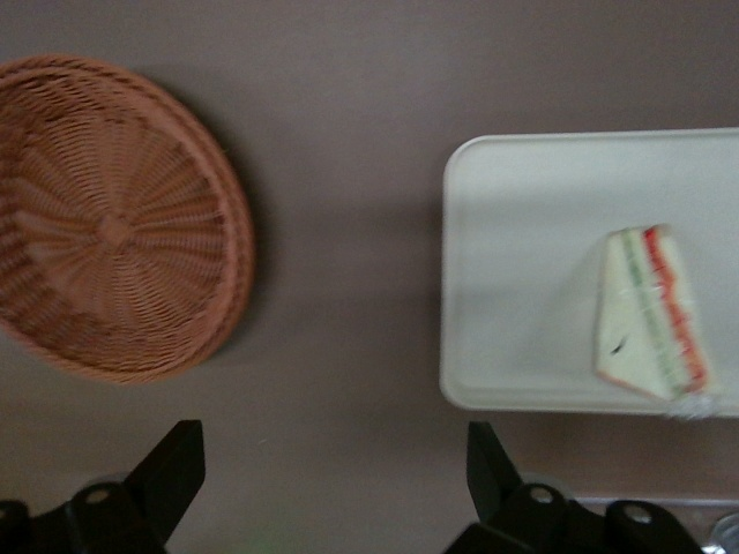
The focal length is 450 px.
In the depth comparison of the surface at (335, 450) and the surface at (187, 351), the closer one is the surface at (187, 351).
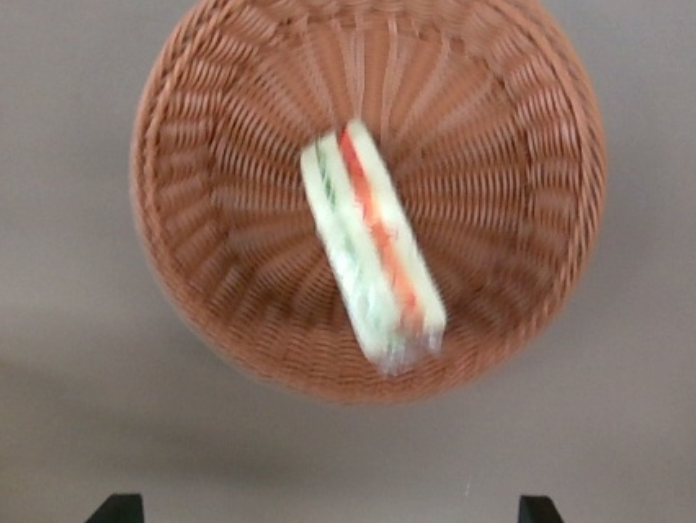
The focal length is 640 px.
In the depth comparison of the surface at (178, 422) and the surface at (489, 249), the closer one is the surface at (489, 249).
